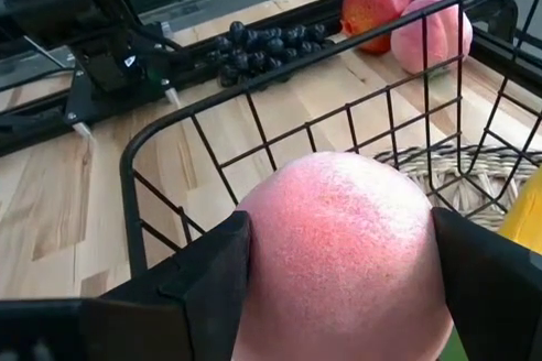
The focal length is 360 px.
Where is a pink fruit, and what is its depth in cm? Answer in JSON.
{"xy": [344, 301], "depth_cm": 8.5}
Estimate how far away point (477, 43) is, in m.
0.36
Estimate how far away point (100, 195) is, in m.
0.33
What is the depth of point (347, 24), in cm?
38.6
